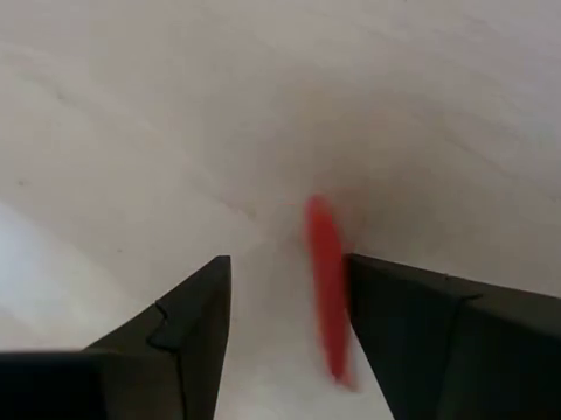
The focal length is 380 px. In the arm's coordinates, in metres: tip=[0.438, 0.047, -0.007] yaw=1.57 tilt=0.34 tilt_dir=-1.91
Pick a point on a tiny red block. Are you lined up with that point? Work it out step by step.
Tiny red block: at (325, 291)
Going straight down, the gripper lands at: (293, 271)
Error right in the picture ~ 0.009 m
Error up in the picture ~ -0.005 m
Picture right, in the arm's axes = (cos(yaw), sin(yaw)) = (cos(1.57), sin(1.57)) = (0.001, 1.000)
Picture up, in the arm's axes = (-sin(yaw), cos(yaw)) = (-1.000, 0.001)
Move = error right * picture right + error up * picture up = 0.009 * (0.001, 1.000) + (-0.005) * (-1.000, 0.001) = (0.005, 0.009) m
Target = tip + move = (0.438, 0.047) + (0.005, 0.009) = (0.443, 0.056) m
Distance to move = sqrt(0.005**2 + 0.009**2) = 0.010 m
Lined up (within 0.02 m)? 0.010 < 0.02, so yes
